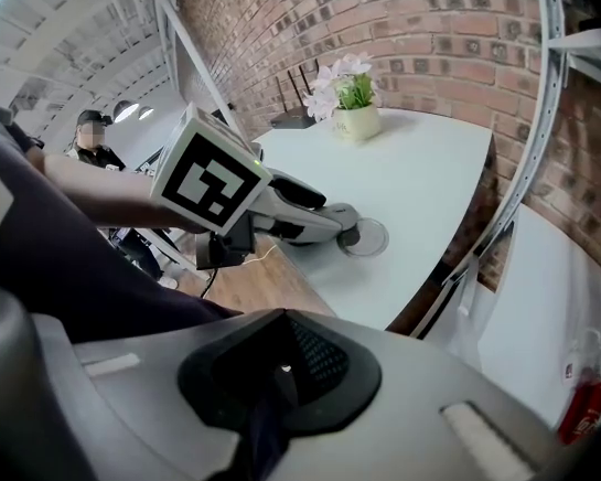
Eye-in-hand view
[request] How far away from the viewer does pixel (376, 297) sit?
[reply] 16.5 cm
[request] depth check: pixel (335, 310) beyond pixel (143, 142)? Yes or no?
[reply] No
[request] Where along the depth axis is pixel (161, 185), counting from the camera?
[reply] 8.4 cm
[request] Is pixel (286, 118) nearer to the point the photo was taken from than pixel (215, 177)? Yes or no?
[reply] No
[request] Along the viewing direction, how far away is pixel (173, 120)?
[reply] 326.9 cm
